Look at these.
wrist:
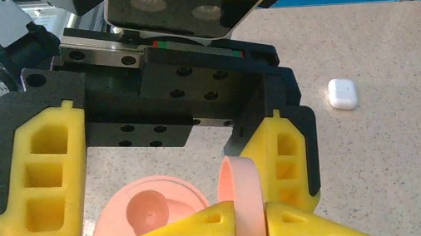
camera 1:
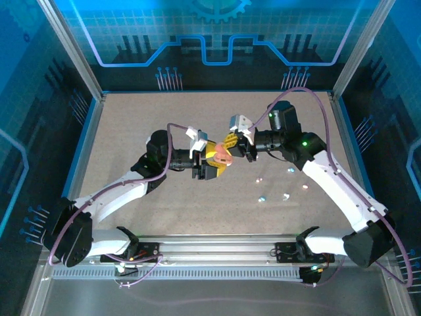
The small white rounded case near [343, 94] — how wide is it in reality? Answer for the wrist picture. 4.8 cm.
